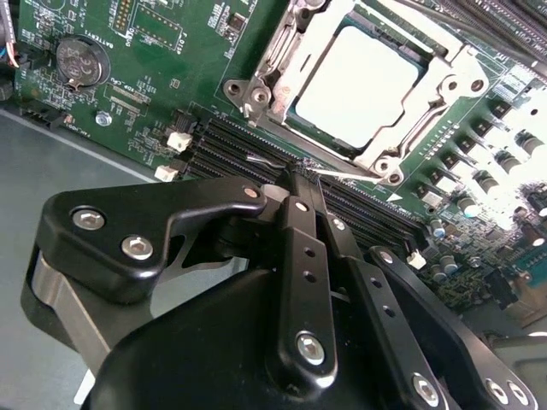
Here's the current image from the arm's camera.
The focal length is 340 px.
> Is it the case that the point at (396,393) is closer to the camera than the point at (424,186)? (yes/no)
yes
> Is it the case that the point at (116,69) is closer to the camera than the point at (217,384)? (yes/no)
no
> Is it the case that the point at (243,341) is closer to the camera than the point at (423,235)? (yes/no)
yes
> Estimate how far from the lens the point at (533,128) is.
16 cm
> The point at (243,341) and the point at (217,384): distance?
1 cm
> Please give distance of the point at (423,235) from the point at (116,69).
18 cm
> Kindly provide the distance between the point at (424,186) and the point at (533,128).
5 cm
